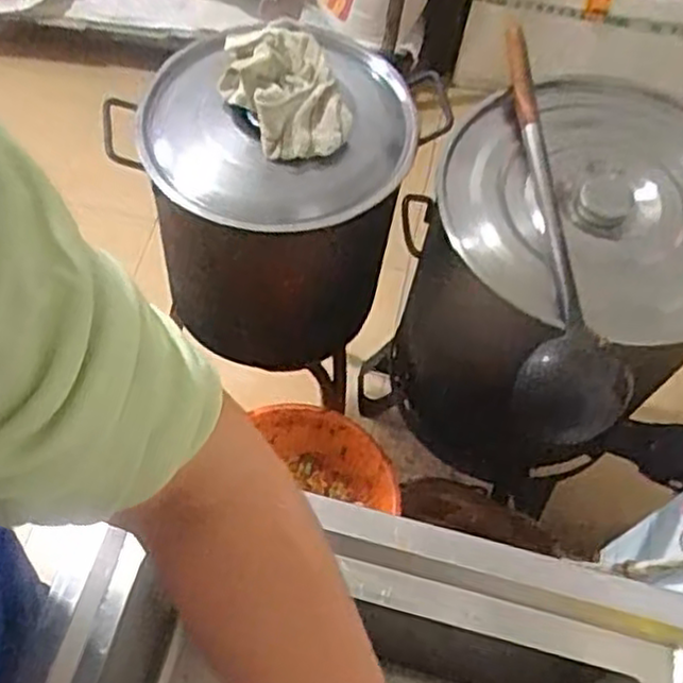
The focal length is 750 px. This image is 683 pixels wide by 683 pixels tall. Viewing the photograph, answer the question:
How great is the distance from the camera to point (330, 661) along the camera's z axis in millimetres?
333

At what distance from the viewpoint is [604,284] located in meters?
0.93

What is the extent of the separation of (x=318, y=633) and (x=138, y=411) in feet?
0.46

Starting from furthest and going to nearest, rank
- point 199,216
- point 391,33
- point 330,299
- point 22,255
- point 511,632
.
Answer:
point 391,33 → point 330,299 → point 199,216 → point 511,632 → point 22,255

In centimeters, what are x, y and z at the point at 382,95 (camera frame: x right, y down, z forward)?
(4.4, -28.6, 95.6)

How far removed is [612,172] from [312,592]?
0.83 meters

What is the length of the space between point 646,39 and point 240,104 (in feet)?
4.30

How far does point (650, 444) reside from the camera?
1.31 metres

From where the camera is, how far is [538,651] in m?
0.58

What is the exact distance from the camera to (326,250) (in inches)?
35.48

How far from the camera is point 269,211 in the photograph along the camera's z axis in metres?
0.86

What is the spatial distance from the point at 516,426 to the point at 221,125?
0.50 meters

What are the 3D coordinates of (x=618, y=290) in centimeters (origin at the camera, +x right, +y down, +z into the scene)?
(31.2, -5.2, 92.1)

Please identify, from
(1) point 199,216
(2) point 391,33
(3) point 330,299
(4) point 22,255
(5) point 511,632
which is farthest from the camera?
(2) point 391,33

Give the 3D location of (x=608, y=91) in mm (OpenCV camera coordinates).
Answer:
(333, -310, 1064)

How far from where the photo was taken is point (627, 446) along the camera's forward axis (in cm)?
132.3

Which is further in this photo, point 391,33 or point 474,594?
point 391,33

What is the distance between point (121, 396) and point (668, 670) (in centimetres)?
50.0

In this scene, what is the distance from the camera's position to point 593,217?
97.1 centimetres

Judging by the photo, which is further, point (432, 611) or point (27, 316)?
point (432, 611)

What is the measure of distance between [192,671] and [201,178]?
55.3 centimetres

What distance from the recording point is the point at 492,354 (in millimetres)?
976

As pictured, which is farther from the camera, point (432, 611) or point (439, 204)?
point (439, 204)
